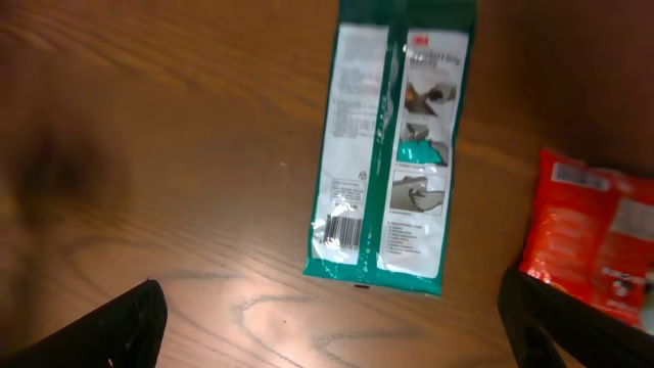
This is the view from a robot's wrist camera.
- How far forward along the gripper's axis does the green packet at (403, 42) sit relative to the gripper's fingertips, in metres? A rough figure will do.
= 0.28
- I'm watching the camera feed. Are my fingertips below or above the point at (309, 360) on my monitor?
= above
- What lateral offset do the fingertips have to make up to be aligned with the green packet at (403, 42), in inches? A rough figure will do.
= 3 right
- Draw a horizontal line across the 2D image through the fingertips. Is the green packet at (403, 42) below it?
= no
